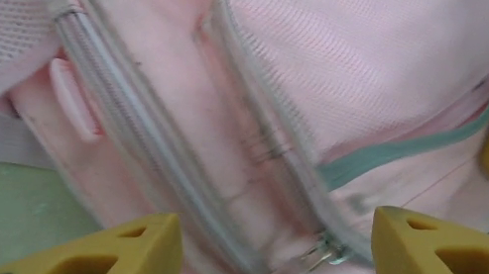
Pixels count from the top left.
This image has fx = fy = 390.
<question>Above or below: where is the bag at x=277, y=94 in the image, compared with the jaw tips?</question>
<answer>above</answer>
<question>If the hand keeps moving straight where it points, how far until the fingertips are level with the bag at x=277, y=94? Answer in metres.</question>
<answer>0.06 metres</answer>
